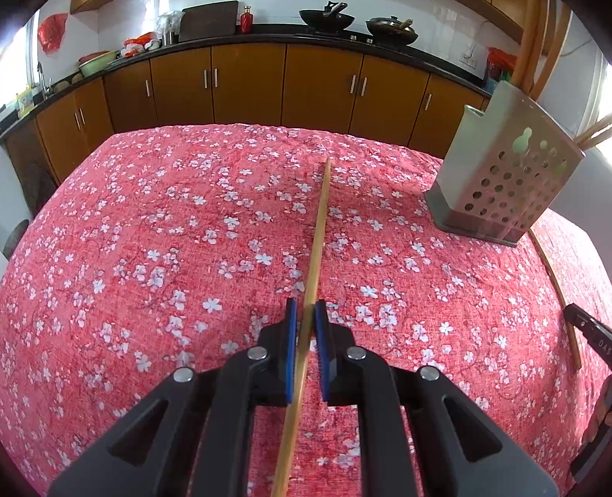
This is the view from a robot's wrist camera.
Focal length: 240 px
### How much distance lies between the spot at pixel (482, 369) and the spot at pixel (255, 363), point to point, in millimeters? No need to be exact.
148

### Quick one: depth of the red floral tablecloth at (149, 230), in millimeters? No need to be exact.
155

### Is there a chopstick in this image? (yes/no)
Yes.

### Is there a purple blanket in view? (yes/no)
No.

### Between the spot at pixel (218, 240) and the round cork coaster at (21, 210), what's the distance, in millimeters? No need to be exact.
No round cork coaster visible.

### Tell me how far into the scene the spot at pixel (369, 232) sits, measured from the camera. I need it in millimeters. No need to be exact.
179

